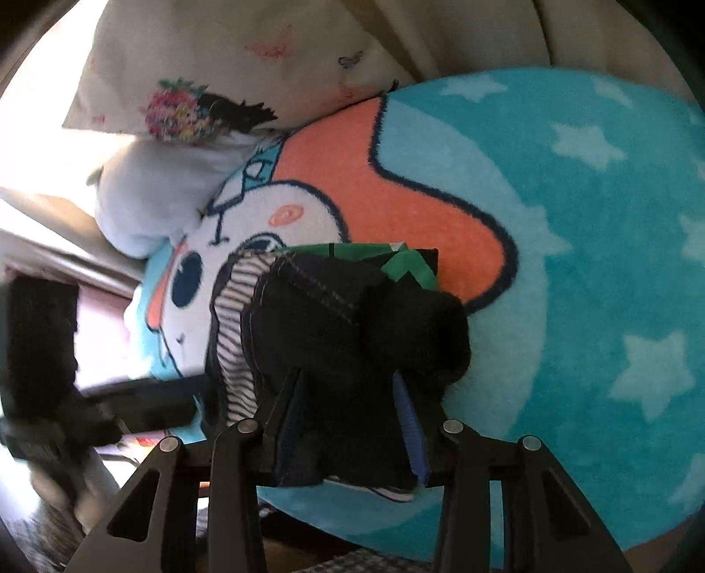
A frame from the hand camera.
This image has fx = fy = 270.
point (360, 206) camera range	8 inches
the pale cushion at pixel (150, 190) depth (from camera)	12 inches
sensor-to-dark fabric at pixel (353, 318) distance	4 inches
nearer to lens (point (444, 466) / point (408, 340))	point (444, 466)
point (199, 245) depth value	14 inches
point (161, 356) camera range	13 inches
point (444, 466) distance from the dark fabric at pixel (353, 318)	3 inches
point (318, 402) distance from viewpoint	5 inches
